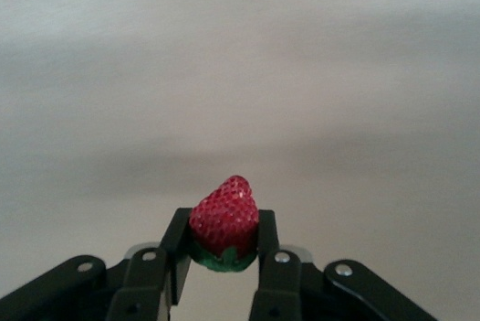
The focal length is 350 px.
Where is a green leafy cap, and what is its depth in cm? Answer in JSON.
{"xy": [229, 259], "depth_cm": 13.7}
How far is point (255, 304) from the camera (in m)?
0.087
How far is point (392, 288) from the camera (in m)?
0.102
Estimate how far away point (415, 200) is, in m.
0.266
